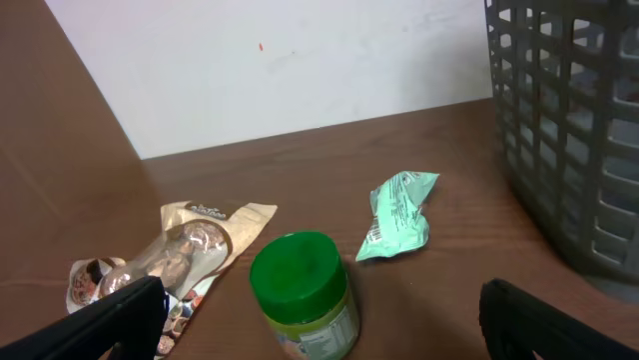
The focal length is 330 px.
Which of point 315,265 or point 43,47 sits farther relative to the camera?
point 43,47

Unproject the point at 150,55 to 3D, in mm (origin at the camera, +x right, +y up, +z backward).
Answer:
(-319, 233, -598)

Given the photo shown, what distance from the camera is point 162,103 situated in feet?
2.129

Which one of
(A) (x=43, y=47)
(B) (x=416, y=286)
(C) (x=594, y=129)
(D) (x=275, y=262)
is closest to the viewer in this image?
(C) (x=594, y=129)

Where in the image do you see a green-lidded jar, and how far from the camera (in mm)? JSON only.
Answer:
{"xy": [300, 290], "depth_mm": 209}

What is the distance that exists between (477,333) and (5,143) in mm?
663

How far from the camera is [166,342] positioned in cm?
29.5

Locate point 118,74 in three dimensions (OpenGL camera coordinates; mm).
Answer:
(-396, 207, -625)

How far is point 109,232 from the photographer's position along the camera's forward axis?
19.63 inches

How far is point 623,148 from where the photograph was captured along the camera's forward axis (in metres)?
0.165

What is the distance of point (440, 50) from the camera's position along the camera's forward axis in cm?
53.7

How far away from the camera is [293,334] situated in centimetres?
21.8

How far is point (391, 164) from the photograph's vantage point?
1.523ft

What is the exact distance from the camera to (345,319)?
232mm

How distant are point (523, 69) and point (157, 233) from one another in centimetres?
47.7

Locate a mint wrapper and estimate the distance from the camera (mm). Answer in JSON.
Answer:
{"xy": [399, 215], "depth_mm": 298}

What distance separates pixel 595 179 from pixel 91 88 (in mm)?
775

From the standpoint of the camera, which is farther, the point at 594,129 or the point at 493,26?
the point at 493,26

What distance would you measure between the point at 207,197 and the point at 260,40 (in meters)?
0.284
